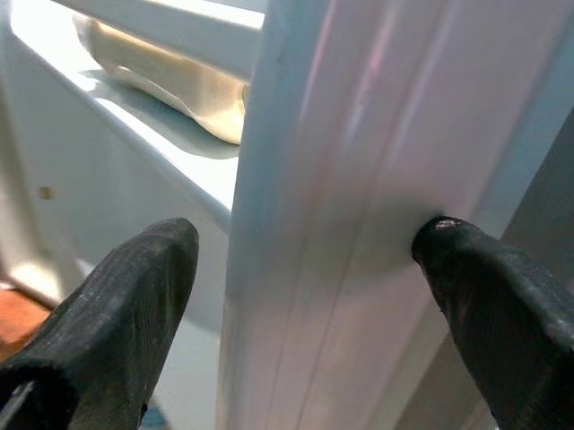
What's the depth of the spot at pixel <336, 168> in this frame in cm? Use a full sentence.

The camera is separated from the spot at pixel <336, 168> by 8.1 centimetres.

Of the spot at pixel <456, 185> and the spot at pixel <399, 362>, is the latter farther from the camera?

Yes

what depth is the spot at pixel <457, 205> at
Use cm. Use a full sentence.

The picture puts the spot at pixel <457, 205> at a depth of 10.0 centimetres.

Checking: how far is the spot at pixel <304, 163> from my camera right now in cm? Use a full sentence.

The spot at pixel <304, 163> appears at a camera distance of 7.8 centimetres.

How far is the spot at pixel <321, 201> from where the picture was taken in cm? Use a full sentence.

The spot at pixel <321, 201> lies at roughly 8.4 centimetres from the camera.

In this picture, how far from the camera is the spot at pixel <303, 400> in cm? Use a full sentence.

The camera sees the spot at pixel <303, 400> at a depth of 13.1 centimetres.

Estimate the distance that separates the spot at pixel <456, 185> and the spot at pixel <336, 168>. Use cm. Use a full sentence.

The direct distance between the spot at pixel <456, 185> and the spot at pixel <336, 168> works out to 3.8 centimetres.

